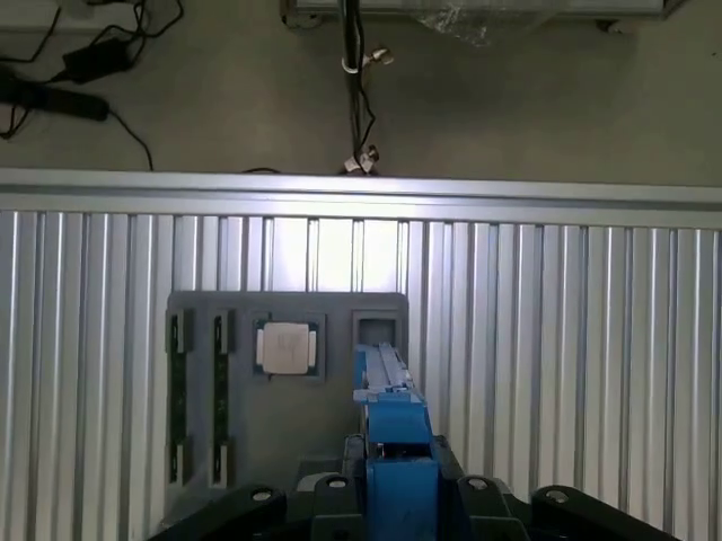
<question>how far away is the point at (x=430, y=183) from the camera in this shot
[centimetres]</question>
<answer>38.9</answer>
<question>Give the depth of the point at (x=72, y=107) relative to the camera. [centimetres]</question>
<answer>121.8</answer>
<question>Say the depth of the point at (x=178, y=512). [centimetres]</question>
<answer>36.2</answer>
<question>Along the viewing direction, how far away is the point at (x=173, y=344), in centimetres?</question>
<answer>35.3</answer>
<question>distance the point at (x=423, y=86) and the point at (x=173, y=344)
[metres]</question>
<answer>1.121</answer>
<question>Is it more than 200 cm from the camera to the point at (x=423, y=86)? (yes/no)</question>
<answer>No</answer>
